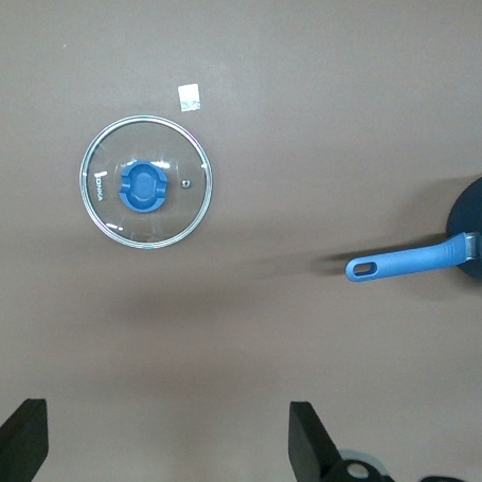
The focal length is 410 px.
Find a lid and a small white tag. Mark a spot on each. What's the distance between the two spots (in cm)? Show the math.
Lid: pixel (147, 182), depth ≈ 49.7 cm
Small white tag: pixel (190, 96), depth ≈ 51.1 cm
Offset in the image plane ≈ 12.1 cm
Depth offset = 51.1 − 49.7 = 1.4 cm
Total distance = √(offset in the image plane² + depth offset²) = √(12.1² + 1.4²) = 12.2 cm
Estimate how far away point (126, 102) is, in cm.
51.1
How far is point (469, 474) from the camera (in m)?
0.666
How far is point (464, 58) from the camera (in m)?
0.509
